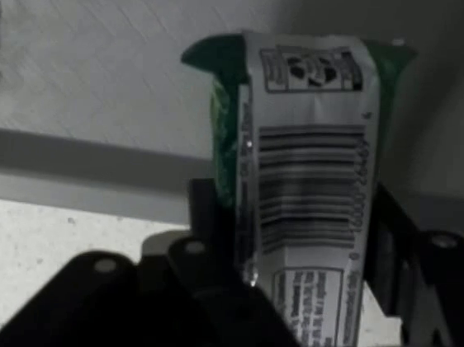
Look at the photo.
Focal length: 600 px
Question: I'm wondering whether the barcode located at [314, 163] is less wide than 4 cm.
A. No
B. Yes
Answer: B

